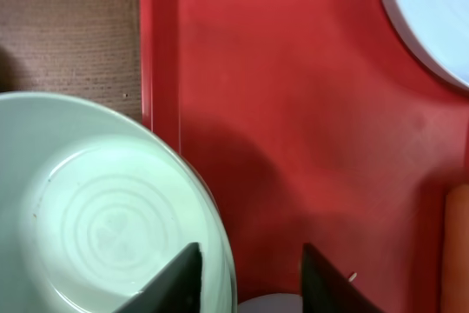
- I need to center on the carrot located at [468, 294]. Shift left or right?
- right
- In its own camera frame, must the tool tip rise or drop to point straight at the carrot located at [468, 294]?
- down
